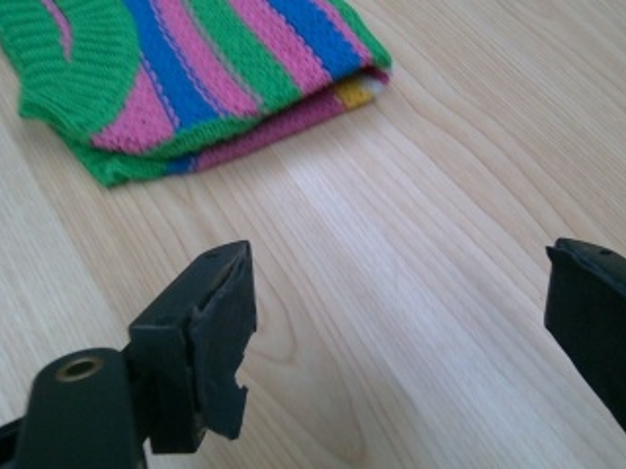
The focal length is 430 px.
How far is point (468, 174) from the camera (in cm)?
18.6
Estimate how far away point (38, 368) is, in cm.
12.2
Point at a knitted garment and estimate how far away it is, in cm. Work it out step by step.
Location: (169, 83)
Opposite edges: (20, 92), (374, 92)
Size in the image = 374 - 20 = 354 px
Physical size ≈ 13.3 cm
Distance from the camera = focal length × physical size / size in the image = 430 × 13.3 / 354 = 16.2 cm
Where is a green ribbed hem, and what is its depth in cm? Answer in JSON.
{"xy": [77, 88], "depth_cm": 15.0}
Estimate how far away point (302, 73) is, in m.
0.161
